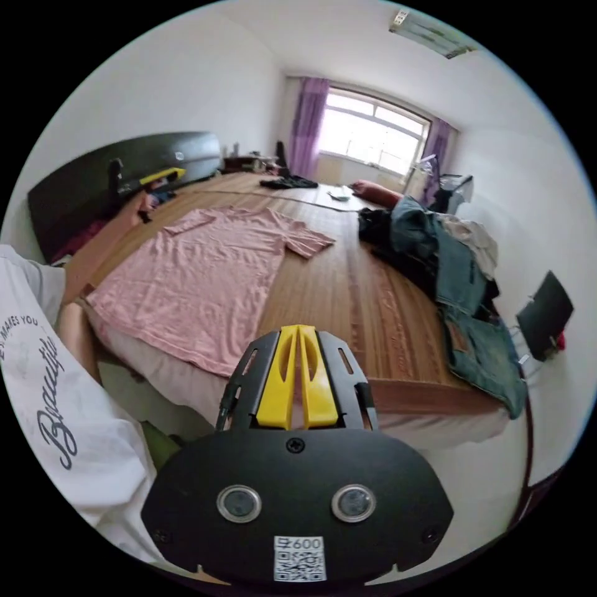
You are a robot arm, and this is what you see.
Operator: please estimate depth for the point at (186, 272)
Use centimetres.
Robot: approximately 54.3 centimetres
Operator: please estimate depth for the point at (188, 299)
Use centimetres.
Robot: approximately 47.4 centimetres
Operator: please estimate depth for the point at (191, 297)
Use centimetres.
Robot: approximately 48.1 centimetres
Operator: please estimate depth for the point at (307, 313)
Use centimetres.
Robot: approximately 49.6 centimetres
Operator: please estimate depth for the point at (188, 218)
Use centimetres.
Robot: approximately 81.2 centimetres
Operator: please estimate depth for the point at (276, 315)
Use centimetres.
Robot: approximately 47.9 centimetres
